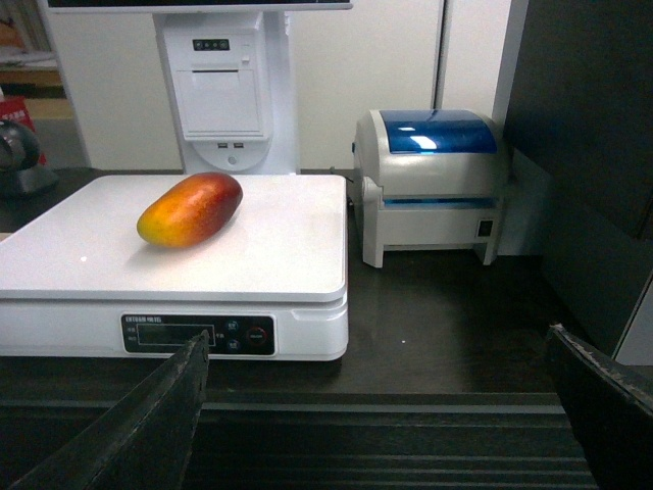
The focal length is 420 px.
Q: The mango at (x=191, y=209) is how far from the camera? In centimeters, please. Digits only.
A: 38.3
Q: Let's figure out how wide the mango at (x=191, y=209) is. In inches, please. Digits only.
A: 2.3
